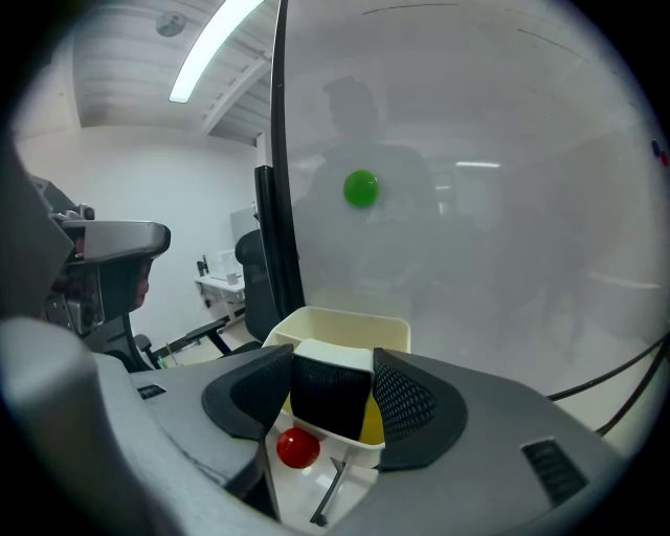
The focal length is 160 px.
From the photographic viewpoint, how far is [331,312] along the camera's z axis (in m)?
0.17

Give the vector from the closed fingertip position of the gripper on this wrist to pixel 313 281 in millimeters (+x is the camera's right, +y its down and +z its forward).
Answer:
(-18, -37, 74)

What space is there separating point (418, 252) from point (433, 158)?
0.269 ft

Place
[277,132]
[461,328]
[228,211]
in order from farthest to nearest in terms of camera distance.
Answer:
[228,211] > [277,132] > [461,328]

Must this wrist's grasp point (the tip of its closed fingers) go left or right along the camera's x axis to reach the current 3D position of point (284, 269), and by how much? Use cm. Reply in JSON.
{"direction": "left", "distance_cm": 5.5}

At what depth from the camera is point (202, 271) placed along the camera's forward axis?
1.65 meters

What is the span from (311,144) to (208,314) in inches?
98.04

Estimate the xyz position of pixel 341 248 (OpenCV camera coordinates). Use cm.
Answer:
(0.7, -1.9, 15.8)

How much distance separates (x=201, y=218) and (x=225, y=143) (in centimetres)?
130.9

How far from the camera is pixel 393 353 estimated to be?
3.31 inches

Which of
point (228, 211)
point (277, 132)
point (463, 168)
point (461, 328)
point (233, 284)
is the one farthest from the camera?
point (228, 211)

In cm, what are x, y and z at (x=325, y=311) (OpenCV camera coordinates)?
(-1.2, 5.0, 17.5)

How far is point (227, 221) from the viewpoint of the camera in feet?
6.68

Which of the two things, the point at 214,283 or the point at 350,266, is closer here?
the point at 350,266

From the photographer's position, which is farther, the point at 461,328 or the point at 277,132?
the point at 277,132

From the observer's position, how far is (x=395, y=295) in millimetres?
147

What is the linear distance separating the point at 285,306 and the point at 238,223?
2.38 meters

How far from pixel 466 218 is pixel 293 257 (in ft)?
0.58

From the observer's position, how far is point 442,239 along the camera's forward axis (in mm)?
117

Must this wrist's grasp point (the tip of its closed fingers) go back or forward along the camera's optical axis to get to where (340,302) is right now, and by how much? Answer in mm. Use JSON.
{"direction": "forward", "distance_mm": 66}

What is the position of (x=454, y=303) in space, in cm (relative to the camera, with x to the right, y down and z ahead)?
(11.1, 3.4, 12.5)

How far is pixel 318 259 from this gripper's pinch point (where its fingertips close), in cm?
9.0

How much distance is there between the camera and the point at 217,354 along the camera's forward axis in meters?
1.53

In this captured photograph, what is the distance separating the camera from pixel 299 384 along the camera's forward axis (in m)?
0.09

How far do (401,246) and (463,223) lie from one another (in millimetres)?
56

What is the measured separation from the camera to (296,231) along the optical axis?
0.569ft

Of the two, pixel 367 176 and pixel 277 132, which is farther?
pixel 277 132
